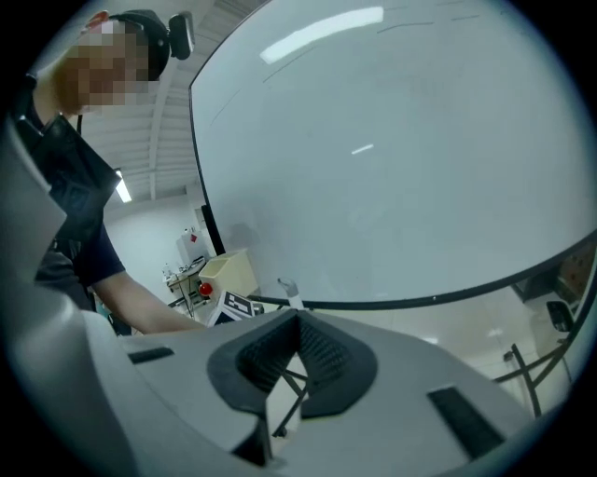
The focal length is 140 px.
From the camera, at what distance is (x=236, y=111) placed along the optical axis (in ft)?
0.828

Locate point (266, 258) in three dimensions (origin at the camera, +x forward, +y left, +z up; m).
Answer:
(0.315, 0.071, -0.052)

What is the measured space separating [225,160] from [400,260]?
1.387 feet

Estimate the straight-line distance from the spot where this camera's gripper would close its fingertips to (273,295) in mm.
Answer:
258

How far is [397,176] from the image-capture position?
0.156 meters

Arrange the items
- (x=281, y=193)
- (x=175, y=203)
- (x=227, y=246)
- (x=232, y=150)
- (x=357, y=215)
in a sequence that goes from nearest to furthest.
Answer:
(x=357, y=215)
(x=281, y=193)
(x=232, y=150)
(x=227, y=246)
(x=175, y=203)

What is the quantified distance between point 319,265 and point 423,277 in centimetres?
17.3

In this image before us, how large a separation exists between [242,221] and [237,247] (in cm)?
8.2

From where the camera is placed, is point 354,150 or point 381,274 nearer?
point 354,150

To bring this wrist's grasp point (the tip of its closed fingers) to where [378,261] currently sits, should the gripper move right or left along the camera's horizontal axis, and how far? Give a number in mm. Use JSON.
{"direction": "right", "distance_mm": 131}

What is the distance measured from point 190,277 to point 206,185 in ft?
8.717

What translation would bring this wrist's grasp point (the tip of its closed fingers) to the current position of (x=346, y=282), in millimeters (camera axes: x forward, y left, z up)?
(126, -93, -29)

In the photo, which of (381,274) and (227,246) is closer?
(381,274)

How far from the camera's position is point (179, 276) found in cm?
204.1

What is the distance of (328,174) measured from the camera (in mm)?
202

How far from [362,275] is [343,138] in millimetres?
215

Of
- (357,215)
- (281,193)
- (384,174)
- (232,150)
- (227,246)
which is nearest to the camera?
(384,174)

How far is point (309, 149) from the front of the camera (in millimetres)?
205

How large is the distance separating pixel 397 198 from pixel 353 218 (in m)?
0.069

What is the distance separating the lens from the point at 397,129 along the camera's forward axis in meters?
0.137

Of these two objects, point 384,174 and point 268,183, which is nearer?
point 384,174

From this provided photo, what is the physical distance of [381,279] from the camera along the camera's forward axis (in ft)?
0.654

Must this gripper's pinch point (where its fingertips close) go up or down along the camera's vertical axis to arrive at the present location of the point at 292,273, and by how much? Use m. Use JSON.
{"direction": "down", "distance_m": 0.026}

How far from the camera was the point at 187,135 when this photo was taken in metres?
1.884

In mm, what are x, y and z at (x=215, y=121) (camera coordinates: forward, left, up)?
(293, 225, 318)

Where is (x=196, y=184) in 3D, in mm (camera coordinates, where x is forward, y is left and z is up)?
(3759, 3193, 1616)

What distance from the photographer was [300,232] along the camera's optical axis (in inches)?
9.94
